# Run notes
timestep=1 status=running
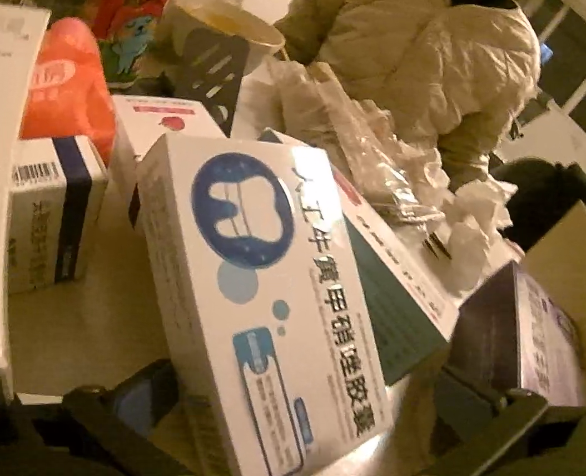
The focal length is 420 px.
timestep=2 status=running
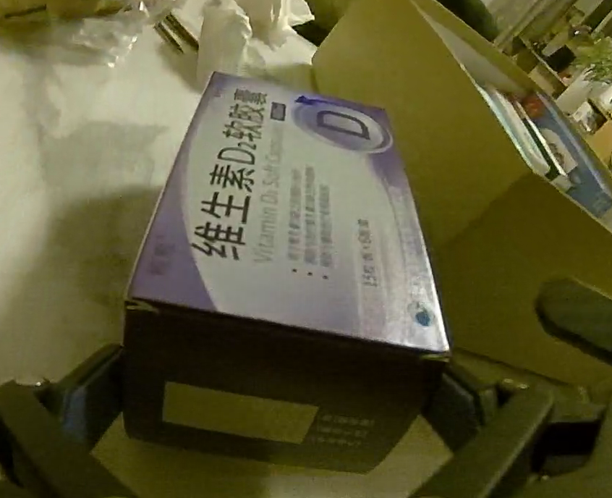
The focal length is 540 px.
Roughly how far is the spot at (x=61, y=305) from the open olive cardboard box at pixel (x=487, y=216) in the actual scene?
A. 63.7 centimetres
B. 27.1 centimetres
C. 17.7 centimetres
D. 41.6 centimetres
C
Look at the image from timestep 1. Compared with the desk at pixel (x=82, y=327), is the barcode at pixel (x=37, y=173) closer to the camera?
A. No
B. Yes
B
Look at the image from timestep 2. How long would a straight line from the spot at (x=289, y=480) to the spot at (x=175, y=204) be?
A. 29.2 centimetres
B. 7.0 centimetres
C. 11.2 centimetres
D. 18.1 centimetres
C
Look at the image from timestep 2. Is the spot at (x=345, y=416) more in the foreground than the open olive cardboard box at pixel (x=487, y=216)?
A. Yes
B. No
A
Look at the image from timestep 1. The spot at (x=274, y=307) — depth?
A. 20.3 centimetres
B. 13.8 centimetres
B
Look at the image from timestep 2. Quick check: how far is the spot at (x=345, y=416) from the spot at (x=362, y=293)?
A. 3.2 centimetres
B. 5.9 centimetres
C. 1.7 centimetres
A
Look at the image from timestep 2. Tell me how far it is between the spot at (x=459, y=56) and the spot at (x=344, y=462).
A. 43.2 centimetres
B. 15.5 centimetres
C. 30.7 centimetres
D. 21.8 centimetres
A
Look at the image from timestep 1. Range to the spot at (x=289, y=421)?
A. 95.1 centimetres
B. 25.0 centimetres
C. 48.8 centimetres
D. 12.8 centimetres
D
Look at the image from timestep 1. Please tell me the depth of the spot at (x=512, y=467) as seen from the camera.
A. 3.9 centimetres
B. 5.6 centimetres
B
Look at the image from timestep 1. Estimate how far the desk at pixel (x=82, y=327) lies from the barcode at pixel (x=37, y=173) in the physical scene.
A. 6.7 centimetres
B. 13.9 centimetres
A
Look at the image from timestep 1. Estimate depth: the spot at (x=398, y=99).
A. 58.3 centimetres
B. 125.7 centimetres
A
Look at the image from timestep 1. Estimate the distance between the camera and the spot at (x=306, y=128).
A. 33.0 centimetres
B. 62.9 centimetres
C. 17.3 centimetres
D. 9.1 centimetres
A
